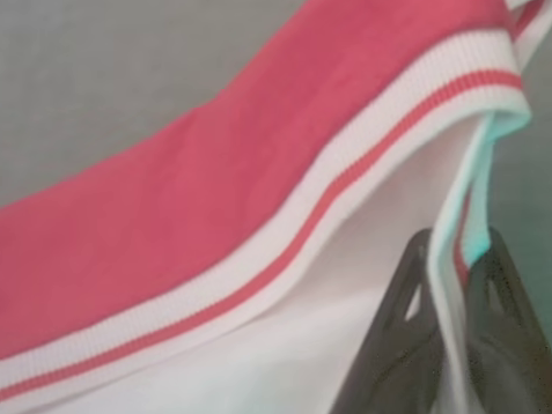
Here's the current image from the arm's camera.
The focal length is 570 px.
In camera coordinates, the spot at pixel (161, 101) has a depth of 7.9 inches.
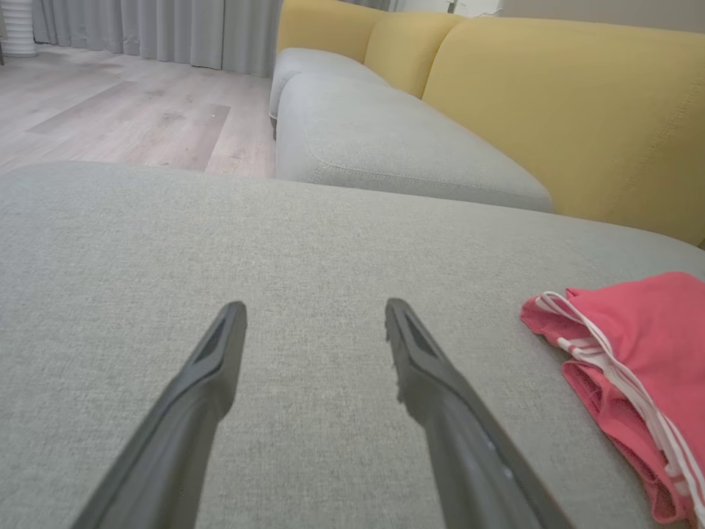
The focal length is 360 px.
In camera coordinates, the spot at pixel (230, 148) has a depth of 63.7 inches.
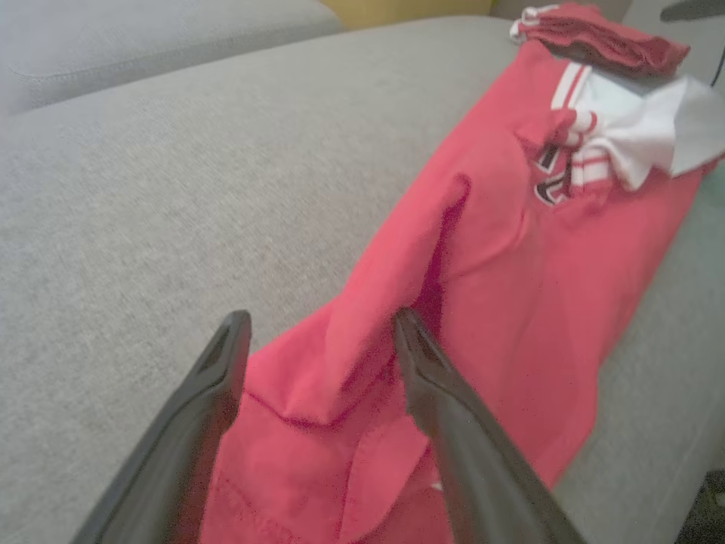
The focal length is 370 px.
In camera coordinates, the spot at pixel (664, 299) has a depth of 8.5 inches.
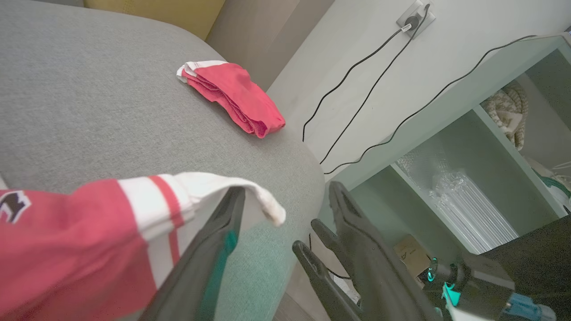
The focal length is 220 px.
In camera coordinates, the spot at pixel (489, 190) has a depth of 27.8 inches.
